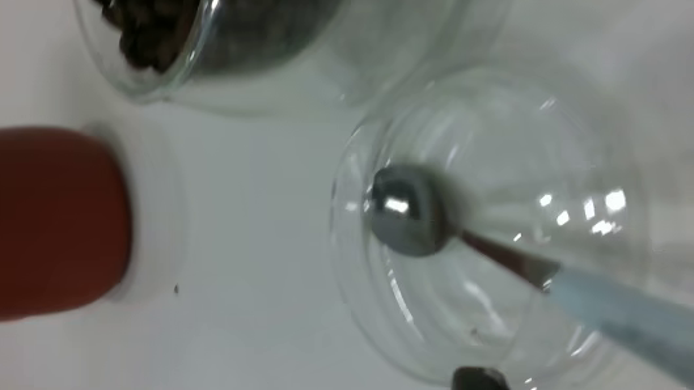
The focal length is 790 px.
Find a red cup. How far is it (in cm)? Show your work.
Pixel: (32, 219)
Opposite edges: (32, 128), (32, 314)
Apparent span = 314 - 128 = 186 px
Actual span ≈ 8.7 cm
Depth = focal length × actual span / apparent span = 790 × 8.7 / 186 = 37.0 cm
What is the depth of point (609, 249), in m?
0.181
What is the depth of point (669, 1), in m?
0.166
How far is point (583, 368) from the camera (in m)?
0.189
